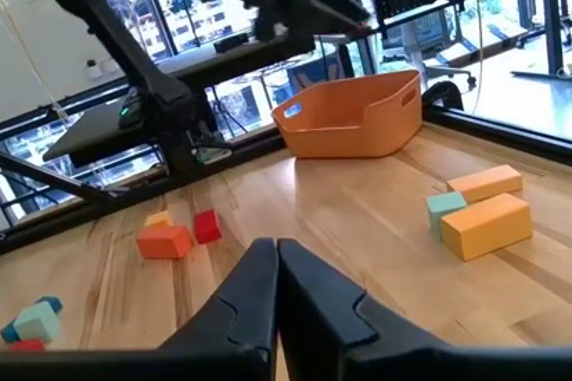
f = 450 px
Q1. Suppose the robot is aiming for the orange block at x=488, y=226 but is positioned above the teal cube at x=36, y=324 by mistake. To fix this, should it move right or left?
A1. right

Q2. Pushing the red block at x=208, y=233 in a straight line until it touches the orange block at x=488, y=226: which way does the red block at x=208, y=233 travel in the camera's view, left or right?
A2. right

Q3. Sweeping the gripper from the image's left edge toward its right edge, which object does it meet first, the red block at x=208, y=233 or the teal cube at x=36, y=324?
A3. the teal cube

